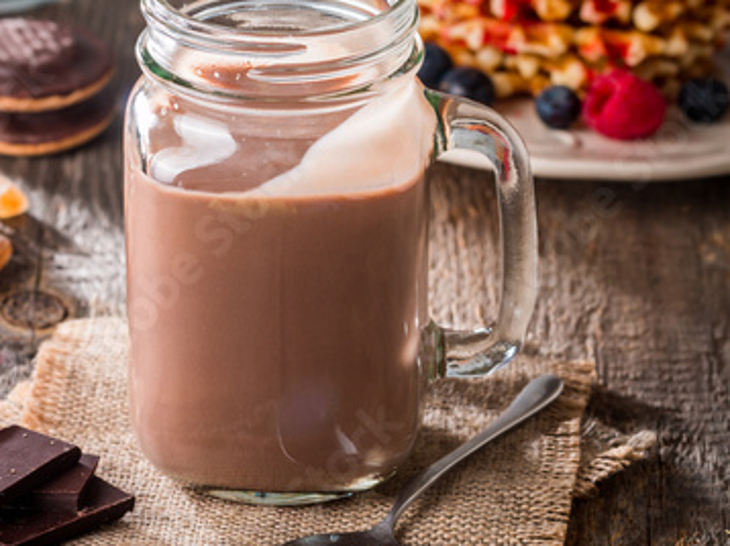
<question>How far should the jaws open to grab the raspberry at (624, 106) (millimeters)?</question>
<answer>22 mm.</answer>
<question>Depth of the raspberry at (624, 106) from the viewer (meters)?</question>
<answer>0.67 m.</answer>
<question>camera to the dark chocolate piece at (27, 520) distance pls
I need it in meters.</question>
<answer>0.50 m.</answer>
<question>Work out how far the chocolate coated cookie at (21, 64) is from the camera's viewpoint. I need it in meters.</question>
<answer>0.70 m.</answer>
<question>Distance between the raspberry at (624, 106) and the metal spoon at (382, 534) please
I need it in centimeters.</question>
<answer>23 cm.</answer>
